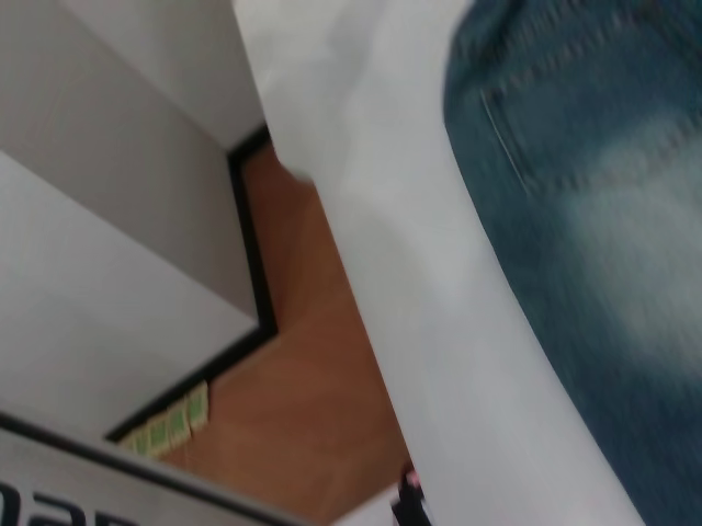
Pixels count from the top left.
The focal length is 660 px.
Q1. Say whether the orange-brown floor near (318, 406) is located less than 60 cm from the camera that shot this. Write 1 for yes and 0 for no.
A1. 0

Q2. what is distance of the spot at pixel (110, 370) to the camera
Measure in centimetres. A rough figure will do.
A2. About 158 cm from the camera.

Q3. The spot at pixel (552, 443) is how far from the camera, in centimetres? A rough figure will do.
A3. It's about 31 cm away.

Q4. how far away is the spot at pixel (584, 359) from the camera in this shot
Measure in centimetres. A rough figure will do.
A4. The depth is 32 cm.

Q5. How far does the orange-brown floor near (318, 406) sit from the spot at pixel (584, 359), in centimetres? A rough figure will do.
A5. Roughly 120 cm.

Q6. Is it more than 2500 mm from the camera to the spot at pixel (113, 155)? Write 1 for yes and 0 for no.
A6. 0

